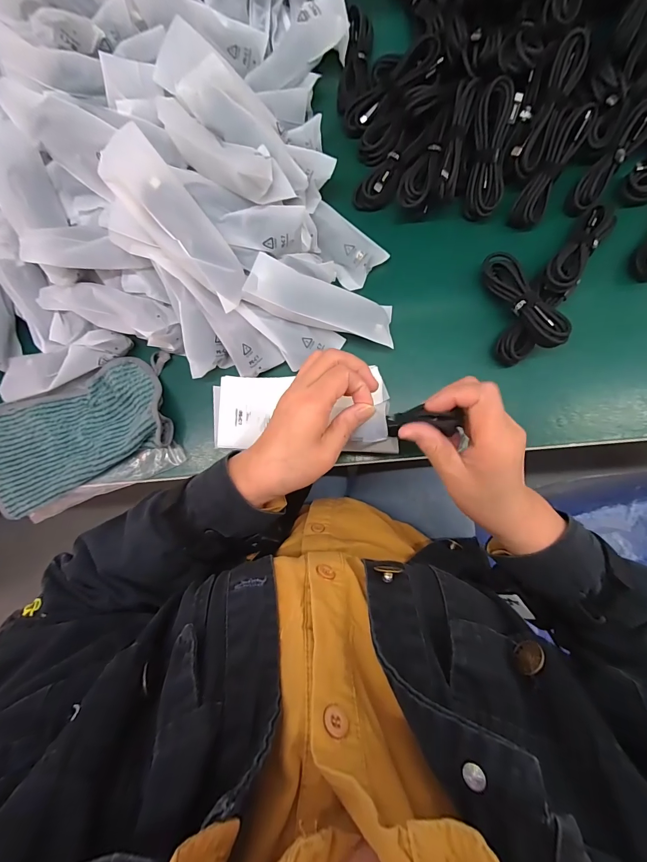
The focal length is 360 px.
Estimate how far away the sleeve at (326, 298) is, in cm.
37.1
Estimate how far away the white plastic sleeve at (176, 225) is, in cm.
32.3
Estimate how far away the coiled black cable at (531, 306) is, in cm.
36.0
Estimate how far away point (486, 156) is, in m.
0.359
